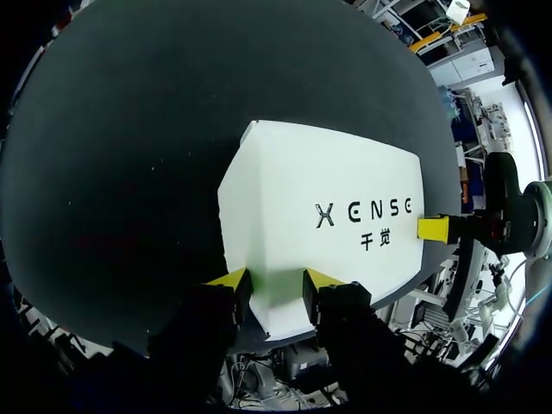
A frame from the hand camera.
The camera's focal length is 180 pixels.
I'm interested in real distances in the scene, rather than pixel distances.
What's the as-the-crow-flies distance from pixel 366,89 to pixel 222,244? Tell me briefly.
About 10.1 inches, straight-line.
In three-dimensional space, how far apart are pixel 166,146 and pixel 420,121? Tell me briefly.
Roughly 16.1 inches.
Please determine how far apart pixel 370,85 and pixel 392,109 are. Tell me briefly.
Estimated: 2.0 inches.
